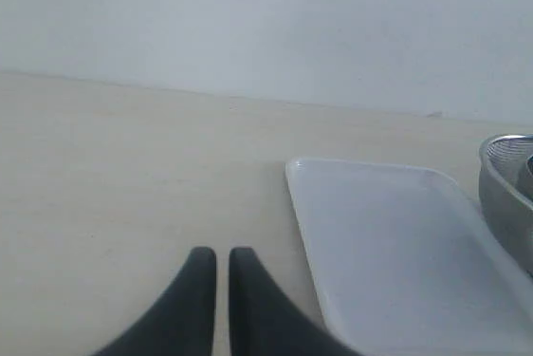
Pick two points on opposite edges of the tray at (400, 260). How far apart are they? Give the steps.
True size ≈ 19.9 cm
Opposite edges: (306, 258), (521, 268)
Size in the image = √((521 − 306)² + (268 − 258)²) = 215 px
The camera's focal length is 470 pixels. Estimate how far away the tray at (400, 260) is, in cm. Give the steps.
Depth = focal length × true size / size in the image = 470 × 19.9 / 215 = 43.5 cm
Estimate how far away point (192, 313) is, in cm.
8.2
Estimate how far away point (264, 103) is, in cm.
65.6
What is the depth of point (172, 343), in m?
0.071
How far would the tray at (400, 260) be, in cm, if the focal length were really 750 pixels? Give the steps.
Depth = focal length × true size / size in the image = 750 × 19.9 / 215 = 69.4 cm
